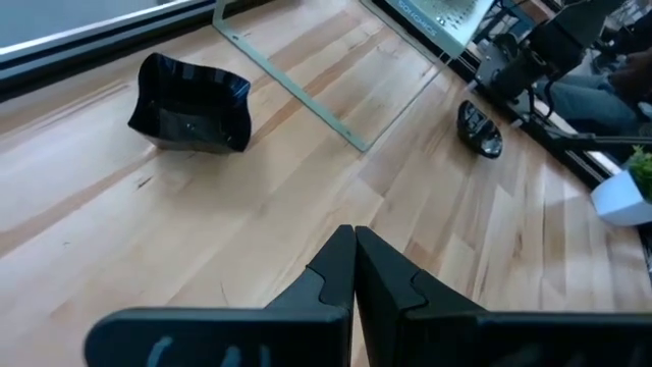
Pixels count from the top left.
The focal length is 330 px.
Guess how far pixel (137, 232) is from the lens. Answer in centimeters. Maybe 23.0 cm.
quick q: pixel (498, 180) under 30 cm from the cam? nope
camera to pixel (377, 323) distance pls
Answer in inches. Close to 3.0 in.
